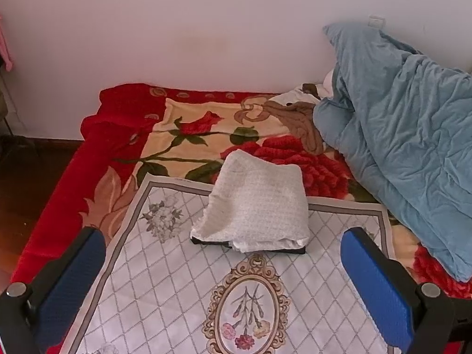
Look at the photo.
Ignore everything else; how wide is the white knit garment at (256, 208)?
about 29.7 centimetres
Can you measure the bed cover at (145, 130) to the white knit garment at (256, 208)?
about 68.9 centimetres
Camera distance of the light blue garment at (423, 132)?
about 86.7 centimetres
